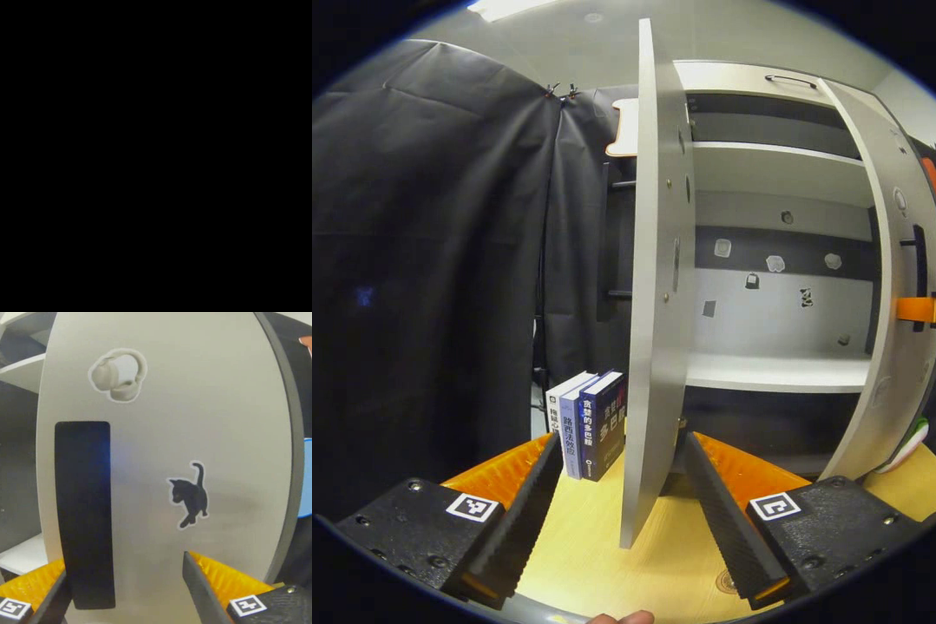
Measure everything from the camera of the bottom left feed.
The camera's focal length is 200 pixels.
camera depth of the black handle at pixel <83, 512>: 11 cm
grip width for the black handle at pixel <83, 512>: 3 cm
